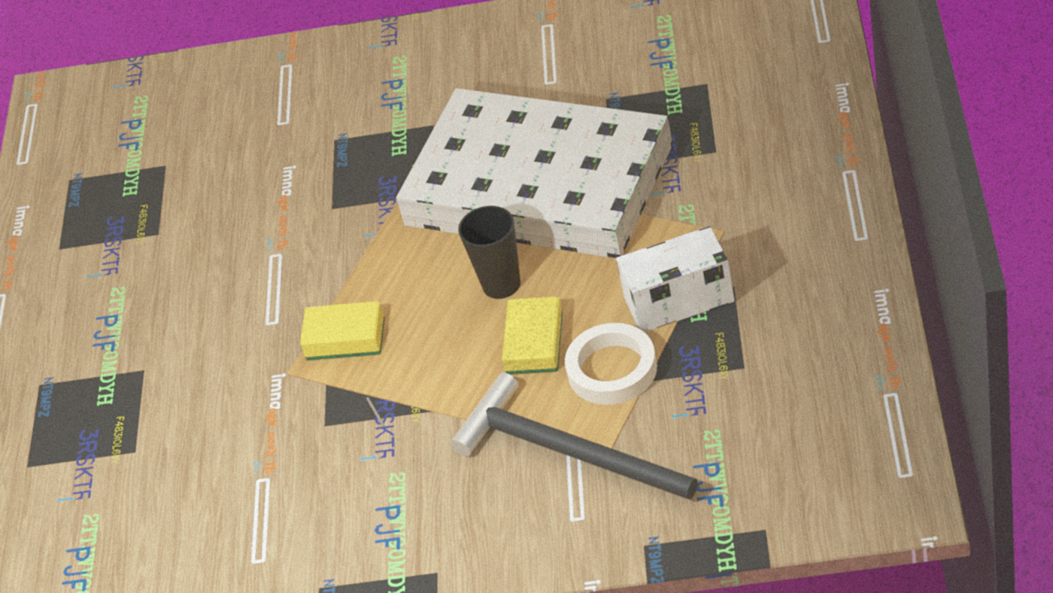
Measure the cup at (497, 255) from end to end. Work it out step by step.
Real size ≈ 11.4 cm
Endpoints: (479, 208), (513, 294)
Apparent size = √((513 - 479)² + (294 - 208)²) = 92 px
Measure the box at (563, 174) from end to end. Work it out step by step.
Real size ≈ 30.4 cm
Endpoints: (420, 153), (652, 188)
Apparent size = √((652 - 420)² + (188 - 153)²) = 235 px
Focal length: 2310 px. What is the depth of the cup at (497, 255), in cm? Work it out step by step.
Distance from the camera = focal length × real size / apparent size = 2310 × 11.4 / 92 = 286.2 cm
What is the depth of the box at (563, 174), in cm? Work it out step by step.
Distance from the camera = focal length × real size / apparent size = 2310 × 30.4 / 235 = 298.8 cm
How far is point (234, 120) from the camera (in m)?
3.148
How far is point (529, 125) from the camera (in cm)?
295.9
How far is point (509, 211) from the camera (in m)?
2.859
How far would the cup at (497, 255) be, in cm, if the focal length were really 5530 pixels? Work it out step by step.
Distance from the camera = focal length × real size / apparent size = 5530 × 11.4 / 92 = 685.2 cm
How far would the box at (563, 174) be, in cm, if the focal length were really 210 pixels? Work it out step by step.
Distance from the camera = focal length × real size / apparent size = 210 × 30.4 / 235 = 27.2 cm
